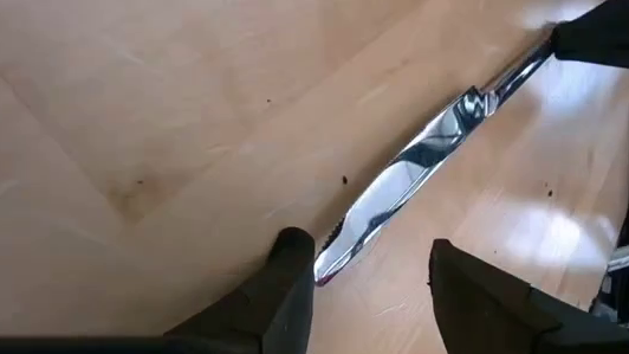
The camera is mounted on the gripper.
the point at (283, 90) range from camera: 0.092 metres.
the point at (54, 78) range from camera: 0.064 metres.
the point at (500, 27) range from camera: 0.158 metres.
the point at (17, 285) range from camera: 0.065 metres.
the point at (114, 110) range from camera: 0.070 metres.
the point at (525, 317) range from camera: 0.059 metres.
